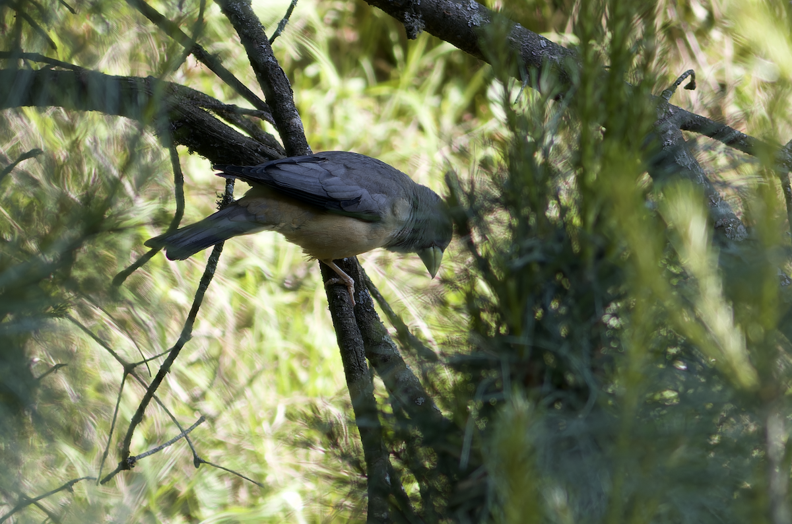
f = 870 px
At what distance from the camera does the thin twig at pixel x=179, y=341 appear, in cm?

~44.2 centimeters

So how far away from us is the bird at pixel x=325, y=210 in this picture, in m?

~0.574 meters

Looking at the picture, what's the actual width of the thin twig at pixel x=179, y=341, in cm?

~0.5 centimeters

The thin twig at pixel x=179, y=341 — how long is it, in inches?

~6.5 inches

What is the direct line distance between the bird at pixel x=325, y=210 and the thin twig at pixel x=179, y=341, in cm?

~16.4 centimeters

